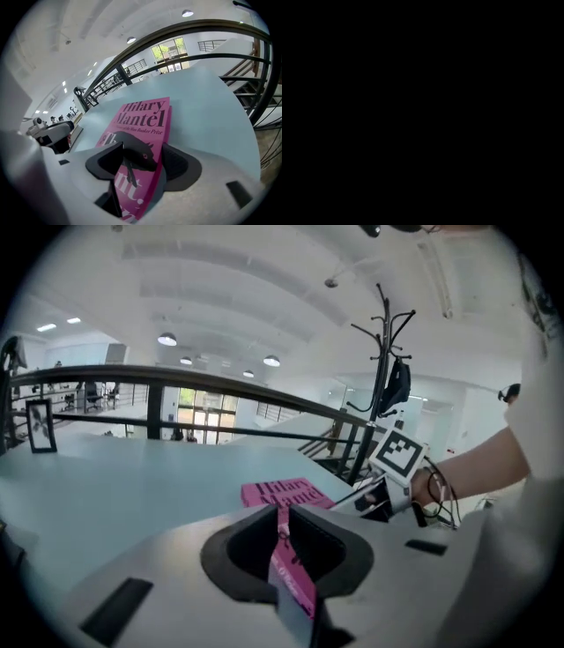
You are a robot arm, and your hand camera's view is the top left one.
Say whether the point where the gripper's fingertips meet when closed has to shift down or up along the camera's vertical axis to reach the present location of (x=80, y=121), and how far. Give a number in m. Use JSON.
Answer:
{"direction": "down", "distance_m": 0.082}

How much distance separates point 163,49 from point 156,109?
8239 millimetres

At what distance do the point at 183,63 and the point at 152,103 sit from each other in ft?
27.739

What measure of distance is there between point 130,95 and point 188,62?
27.420 feet

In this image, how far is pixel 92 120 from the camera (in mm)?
408

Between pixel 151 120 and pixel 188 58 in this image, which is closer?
pixel 151 120

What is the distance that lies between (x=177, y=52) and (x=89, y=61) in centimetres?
756.9

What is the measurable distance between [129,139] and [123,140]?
1.3 centimetres

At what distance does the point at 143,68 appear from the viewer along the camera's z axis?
6496mm

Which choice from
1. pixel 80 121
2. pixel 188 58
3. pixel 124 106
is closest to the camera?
pixel 124 106

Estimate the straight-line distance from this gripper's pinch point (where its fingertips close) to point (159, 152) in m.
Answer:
0.040

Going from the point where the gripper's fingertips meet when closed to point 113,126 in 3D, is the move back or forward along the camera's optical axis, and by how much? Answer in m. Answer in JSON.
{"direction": "forward", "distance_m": 0.032}

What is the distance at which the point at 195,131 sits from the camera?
105mm

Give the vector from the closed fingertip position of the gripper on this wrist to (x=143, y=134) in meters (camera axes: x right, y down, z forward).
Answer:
(0.008, -0.012, 0.001)

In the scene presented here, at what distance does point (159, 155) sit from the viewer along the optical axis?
0.079 m

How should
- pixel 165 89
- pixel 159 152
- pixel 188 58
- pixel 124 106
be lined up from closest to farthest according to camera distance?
1. pixel 159 152
2. pixel 124 106
3. pixel 165 89
4. pixel 188 58

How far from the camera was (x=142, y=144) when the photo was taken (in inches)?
3.88

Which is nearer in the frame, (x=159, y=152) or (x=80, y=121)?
(x=159, y=152)

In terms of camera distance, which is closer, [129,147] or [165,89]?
[129,147]

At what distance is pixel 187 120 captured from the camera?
13.0 centimetres

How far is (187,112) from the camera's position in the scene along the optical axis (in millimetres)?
141

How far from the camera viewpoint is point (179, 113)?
150 millimetres

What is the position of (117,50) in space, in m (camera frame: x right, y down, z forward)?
(-1.932, -4.516, 3.845)

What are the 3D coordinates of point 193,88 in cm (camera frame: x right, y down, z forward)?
(17.0, -7.1, 18.4)

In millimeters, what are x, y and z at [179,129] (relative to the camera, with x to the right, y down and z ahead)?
(77, 41, 124)

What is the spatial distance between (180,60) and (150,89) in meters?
0.354

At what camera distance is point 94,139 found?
237 millimetres
